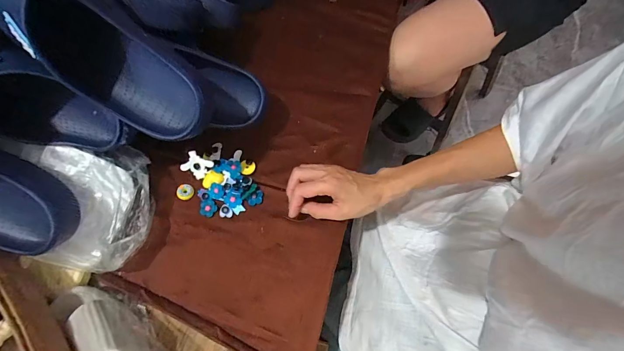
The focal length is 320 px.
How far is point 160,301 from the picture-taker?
43.4cm

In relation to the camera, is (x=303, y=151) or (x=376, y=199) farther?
(x=303, y=151)

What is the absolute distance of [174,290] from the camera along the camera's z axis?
0.44 metres

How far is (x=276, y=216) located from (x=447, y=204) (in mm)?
275

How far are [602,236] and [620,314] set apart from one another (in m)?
0.05

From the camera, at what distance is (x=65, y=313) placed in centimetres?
39.1

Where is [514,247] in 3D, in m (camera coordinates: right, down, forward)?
(0.241, 0.086, 0.384)

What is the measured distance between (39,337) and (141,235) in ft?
0.47

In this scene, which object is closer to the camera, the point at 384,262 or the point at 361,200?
the point at 361,200

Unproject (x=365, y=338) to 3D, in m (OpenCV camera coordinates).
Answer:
(0.081, 0.247, 0.485)

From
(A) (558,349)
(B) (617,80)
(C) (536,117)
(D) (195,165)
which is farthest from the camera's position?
(D) (195,165)

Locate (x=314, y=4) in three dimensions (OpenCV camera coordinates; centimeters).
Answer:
(0.6, -33.2, 62.5)

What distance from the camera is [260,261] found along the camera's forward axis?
17.69 inches

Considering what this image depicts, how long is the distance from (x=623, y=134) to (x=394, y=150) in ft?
3.10

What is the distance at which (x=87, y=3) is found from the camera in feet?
0.99

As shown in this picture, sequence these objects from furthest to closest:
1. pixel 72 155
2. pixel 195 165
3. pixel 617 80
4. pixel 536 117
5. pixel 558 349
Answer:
pixel 195 165, pixel 72 155, pixel 536 117, pixel 617 80, pixel 558 349

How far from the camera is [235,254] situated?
45.7 cm

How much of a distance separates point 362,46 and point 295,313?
45.6 cm

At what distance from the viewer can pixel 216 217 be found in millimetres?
474

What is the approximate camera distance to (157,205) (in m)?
0.49

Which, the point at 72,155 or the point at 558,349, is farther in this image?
the point at 72,155

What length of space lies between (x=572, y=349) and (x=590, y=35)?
1651 mm

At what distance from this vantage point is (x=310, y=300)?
1.400ft
